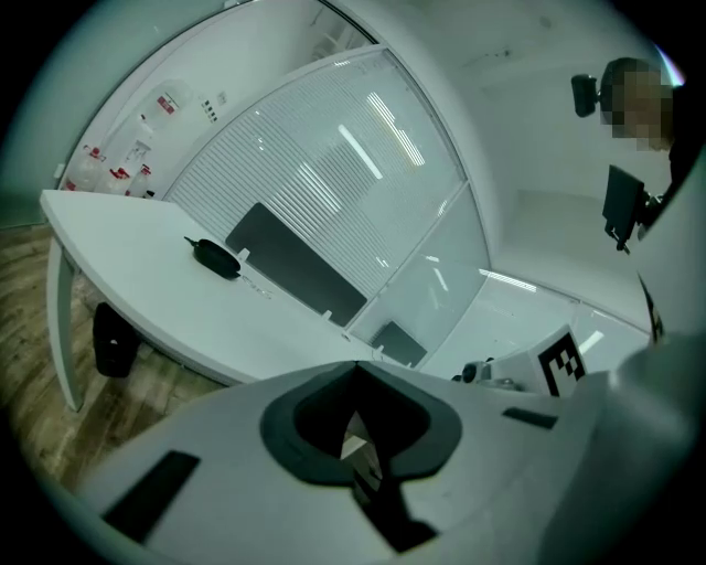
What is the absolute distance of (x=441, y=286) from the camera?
1383 mm

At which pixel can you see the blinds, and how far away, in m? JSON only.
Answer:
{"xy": [330, 166], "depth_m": 0.706}

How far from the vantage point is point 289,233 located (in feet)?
2.262

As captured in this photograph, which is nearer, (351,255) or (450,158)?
(351,255)

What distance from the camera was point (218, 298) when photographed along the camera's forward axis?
325mm

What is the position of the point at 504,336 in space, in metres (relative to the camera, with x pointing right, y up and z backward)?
(1.757, -0.631, -1.488)

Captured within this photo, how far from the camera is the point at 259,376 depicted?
0.807 feet

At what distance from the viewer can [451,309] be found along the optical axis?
160.1 cm

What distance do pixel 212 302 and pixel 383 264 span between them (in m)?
0.883

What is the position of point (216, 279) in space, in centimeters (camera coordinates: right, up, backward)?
(-36.5, 0.5, -37.4)

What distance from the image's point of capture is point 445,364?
1.628 m

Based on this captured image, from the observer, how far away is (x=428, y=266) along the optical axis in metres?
1.215

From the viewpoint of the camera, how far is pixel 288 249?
27.97 inches

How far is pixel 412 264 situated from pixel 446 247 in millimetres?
415

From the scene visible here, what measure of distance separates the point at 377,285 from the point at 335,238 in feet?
1.315

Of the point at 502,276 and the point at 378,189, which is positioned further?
the point at 502,276

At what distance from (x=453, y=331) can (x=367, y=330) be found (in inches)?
51.49

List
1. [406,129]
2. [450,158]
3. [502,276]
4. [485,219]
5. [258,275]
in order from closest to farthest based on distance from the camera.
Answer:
[258,275] → [406,129] → [450,158] → [485,219] → [502,276]
